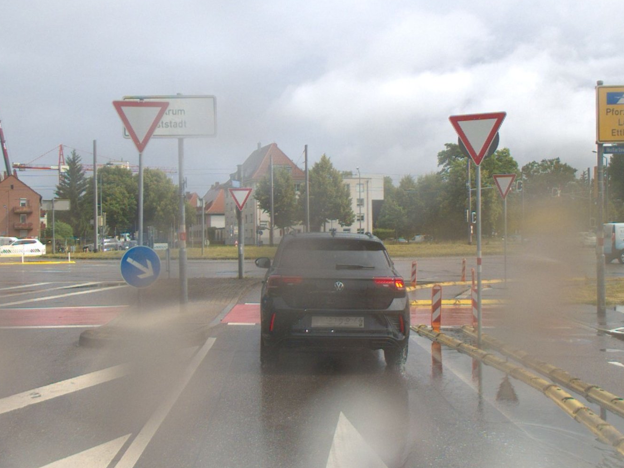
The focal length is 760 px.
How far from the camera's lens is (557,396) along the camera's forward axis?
24.5 feet

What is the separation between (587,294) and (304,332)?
41.1ft

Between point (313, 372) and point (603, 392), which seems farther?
point (313, 372)

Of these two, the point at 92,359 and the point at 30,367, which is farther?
the point at 92,359

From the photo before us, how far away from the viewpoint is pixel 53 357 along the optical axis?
31.8 feet

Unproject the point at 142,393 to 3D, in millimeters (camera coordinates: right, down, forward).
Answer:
(-1624, 1454, 7233)

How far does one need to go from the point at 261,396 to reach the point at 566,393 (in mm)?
3118

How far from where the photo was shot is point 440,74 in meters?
11.2

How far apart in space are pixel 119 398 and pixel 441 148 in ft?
21.4

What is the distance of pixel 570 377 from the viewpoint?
8237 mm

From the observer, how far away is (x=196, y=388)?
298 inches

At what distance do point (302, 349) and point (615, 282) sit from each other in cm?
1581

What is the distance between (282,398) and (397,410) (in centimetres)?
126

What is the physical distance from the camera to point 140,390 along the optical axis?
7.45m

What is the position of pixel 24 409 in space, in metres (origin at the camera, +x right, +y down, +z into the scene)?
(-2.61, 1.52, 6.86)

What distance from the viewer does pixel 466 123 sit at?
11.3 metres

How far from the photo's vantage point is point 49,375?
8407 millimetres

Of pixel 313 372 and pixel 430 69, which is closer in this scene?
pixel 313 372

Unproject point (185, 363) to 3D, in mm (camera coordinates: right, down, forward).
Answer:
(-1492, 1454, 8929)

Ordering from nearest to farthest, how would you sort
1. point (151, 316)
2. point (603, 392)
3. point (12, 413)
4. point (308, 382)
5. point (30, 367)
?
point (12, 413) → point (603, 392) → point (308, 382) → point (30, 367) → point (151, 316)

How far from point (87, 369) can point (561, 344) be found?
661 cm

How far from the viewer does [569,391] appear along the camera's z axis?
7.31 metres

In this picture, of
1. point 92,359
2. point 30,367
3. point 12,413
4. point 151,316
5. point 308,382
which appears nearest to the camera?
point 12,413
